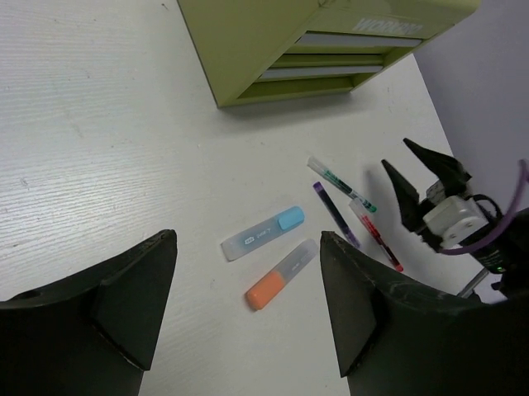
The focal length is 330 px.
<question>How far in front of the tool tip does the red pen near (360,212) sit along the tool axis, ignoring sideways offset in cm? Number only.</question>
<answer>21.8</answer>
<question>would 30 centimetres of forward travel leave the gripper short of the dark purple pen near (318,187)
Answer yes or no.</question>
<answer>no</answer>
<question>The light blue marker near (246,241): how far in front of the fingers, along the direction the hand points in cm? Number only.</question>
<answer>11.0</answer>
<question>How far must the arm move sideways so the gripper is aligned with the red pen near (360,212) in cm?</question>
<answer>right by 15.9</answer>
